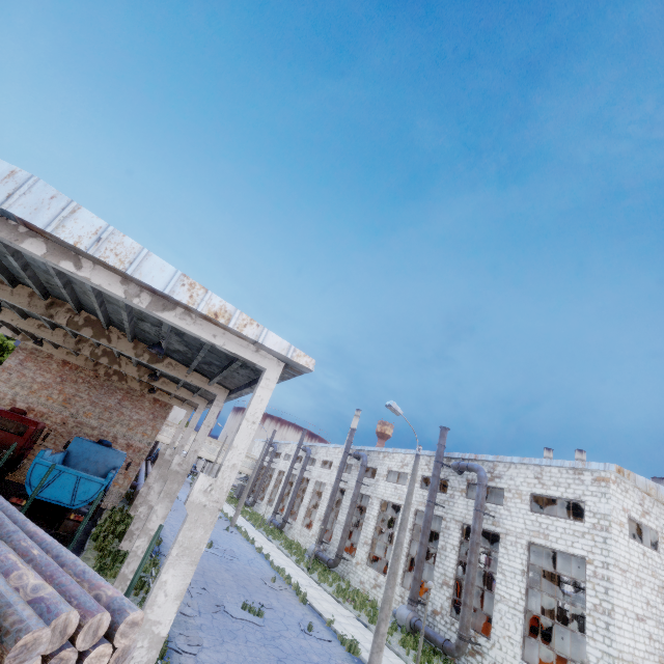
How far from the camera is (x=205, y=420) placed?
549 inches

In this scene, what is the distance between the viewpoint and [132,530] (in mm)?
16594

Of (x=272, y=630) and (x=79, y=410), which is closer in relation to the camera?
(x=272, y=630)

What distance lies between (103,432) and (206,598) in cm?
1461

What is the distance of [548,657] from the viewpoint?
17312 mm

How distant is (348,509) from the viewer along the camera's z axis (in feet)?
107

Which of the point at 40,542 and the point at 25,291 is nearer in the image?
the point at 40,542

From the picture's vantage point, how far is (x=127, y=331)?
39.3ft

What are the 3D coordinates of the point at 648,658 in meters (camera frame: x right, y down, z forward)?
(13.73, 14.14, 14.38)

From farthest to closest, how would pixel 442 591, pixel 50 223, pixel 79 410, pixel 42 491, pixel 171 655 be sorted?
pixel 79 410 → pixel 442 591 → pixel 42 491 → pixel 171 655 → pixel 50 223

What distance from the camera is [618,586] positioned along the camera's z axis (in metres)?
14.7

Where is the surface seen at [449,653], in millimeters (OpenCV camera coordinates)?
(6235, 17001, 17578)

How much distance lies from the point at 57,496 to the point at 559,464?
24175 millimetres

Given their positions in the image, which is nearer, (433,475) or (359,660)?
(359,660)

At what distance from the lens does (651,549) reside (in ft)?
54.5

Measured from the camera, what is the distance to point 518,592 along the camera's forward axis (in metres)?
17.4

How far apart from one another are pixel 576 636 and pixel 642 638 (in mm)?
46832

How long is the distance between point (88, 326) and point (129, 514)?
14532mm

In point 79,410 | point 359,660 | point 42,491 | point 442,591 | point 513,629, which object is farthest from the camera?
point 79,410

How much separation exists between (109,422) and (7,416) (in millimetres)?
5897

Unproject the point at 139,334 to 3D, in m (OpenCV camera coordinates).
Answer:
(-7.48, 0.10, 12.90)

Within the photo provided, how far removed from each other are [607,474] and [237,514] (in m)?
30.7

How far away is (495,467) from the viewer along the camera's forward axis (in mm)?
21859
